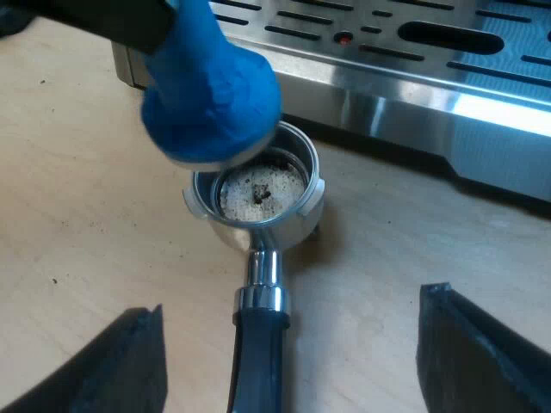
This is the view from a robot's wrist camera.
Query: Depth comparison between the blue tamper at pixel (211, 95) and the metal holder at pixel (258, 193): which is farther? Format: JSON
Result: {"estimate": "metal holder"}
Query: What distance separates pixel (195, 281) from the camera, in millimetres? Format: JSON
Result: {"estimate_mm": 286}
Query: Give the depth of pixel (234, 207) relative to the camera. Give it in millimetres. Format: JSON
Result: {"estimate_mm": 254}
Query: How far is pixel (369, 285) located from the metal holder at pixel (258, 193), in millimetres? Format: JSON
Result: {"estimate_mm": 74}
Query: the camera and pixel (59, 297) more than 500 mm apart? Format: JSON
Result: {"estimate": false}
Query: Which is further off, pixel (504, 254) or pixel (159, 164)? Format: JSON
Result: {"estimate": "pixel (159, 164)"}
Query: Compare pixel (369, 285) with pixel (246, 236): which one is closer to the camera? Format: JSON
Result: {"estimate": "pixel (246, 236)"}
